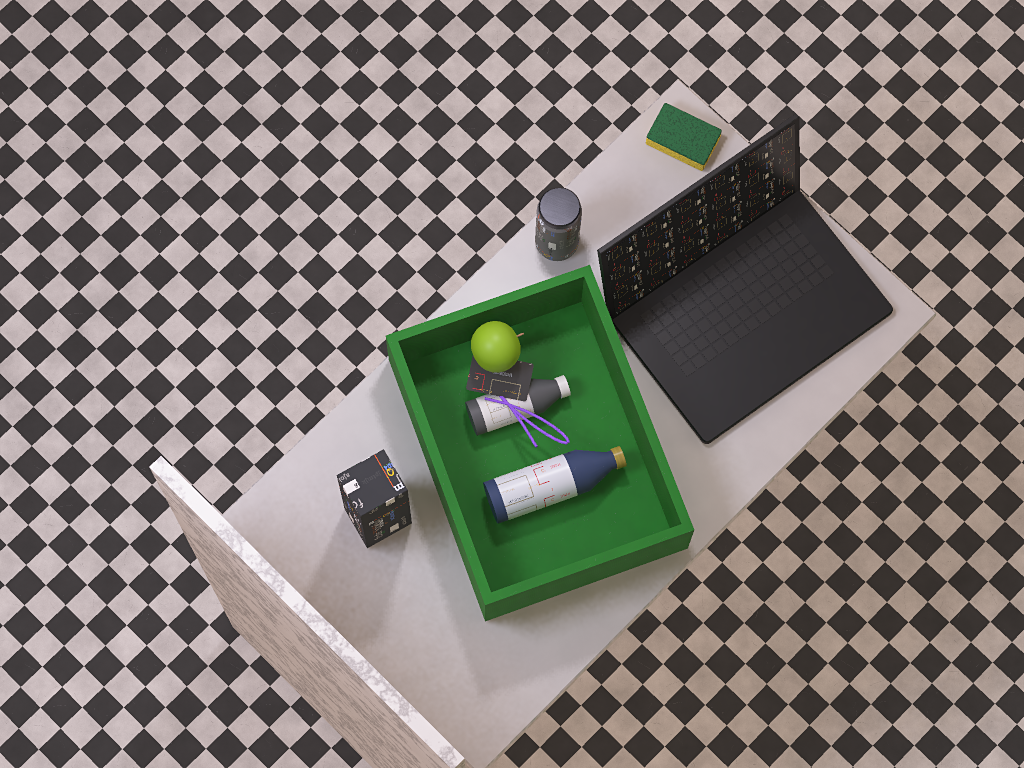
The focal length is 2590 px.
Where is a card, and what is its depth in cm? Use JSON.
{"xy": [501, 381], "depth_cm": 359.9}
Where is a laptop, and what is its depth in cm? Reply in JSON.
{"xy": [737, 287], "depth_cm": 369.0}
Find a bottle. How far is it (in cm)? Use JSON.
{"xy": [503, 415], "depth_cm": 359.9}
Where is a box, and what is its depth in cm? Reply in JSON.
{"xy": [375, 498], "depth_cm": 340.8}
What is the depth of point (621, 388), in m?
3.598
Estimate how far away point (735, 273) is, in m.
3.695
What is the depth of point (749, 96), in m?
4.518
